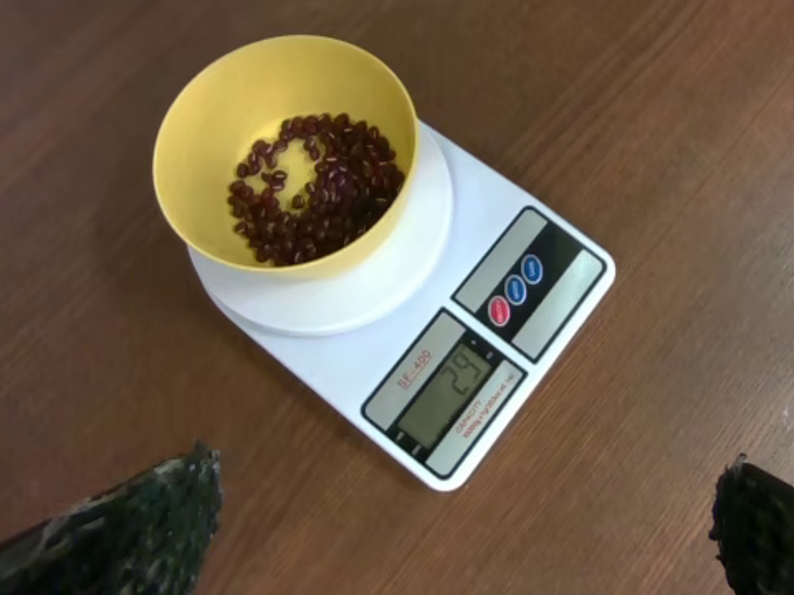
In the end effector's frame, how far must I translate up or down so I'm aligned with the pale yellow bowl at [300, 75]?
Up 0.055m
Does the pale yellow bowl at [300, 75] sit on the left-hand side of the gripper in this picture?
Yep
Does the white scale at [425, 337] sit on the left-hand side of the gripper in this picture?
Yep
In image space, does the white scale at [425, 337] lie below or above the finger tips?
Above
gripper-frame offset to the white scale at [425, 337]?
Left 0.025m, down 0.067m, forward 0.167m
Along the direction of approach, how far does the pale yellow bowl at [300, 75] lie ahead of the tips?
0.220m
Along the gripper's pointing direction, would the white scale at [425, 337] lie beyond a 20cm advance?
Nope
